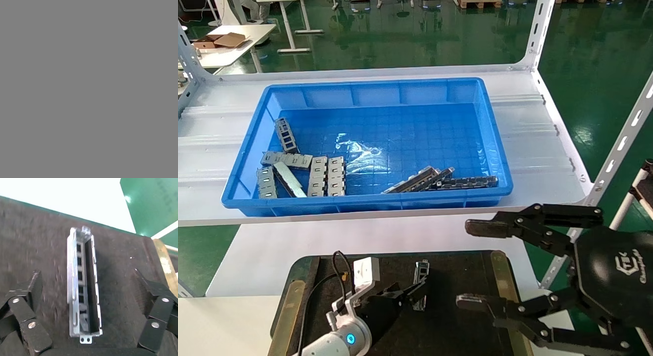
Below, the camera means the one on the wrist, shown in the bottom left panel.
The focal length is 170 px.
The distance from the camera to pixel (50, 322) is 16.2 cm.
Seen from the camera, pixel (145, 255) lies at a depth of 32.3 cm.
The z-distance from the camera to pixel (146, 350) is 7.2 cm.
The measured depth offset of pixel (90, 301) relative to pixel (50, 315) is 2.6 cm.
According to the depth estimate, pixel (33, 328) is 8.4 cm from the camera.
